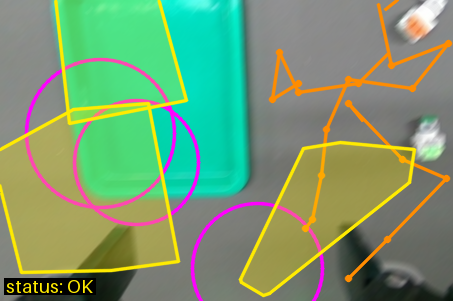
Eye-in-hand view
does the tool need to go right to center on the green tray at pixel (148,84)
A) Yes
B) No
B
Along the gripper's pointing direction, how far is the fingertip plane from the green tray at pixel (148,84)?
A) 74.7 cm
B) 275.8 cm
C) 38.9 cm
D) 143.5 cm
C
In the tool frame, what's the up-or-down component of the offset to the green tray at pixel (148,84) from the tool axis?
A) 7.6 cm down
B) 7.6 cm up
B
